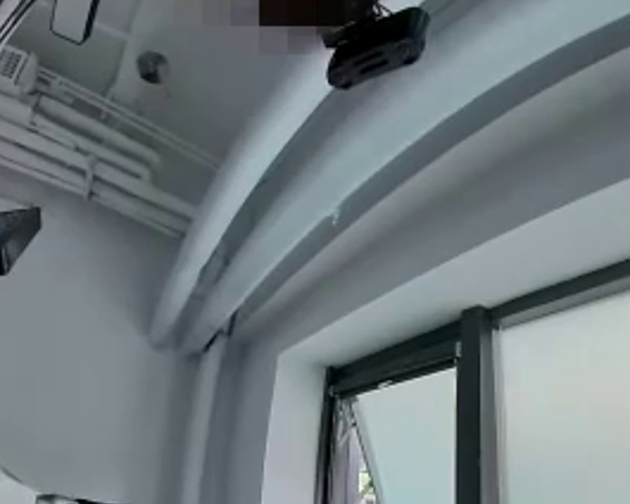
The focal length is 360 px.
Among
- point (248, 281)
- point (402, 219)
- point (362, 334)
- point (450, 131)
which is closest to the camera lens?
point (450, 131)

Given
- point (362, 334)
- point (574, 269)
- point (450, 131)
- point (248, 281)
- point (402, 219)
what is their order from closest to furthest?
point (574, 269), point (450, 131), point (402, 219), point (362, 334), point (248, 281)

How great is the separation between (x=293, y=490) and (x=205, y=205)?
1151 mm

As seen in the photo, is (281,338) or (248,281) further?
(281,338)

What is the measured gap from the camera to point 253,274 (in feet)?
4.857

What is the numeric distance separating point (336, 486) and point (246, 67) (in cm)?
227.4

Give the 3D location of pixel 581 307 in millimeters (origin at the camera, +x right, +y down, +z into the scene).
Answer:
(705, 115, 795)

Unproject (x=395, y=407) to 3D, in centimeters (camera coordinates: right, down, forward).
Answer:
(29.8, 62.5, 136.9)

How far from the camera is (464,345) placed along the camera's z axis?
1016mm

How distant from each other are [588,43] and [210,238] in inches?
48.65

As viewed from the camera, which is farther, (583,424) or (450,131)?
(450,131)

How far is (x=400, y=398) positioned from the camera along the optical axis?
1.349 m

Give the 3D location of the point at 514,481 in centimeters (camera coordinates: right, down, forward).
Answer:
(49.9, 60.8, 72.7)

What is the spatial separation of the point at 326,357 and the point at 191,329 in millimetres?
930

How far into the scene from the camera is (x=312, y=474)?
4.751ft

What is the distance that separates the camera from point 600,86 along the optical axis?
0.636 metres

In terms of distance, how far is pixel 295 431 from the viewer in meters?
1.523

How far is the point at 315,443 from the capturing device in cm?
152.4

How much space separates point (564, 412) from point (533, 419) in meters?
0.098

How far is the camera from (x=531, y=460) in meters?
0.715

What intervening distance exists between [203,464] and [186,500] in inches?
8.33

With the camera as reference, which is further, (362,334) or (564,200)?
(362,334)

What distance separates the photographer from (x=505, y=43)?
2.035ft
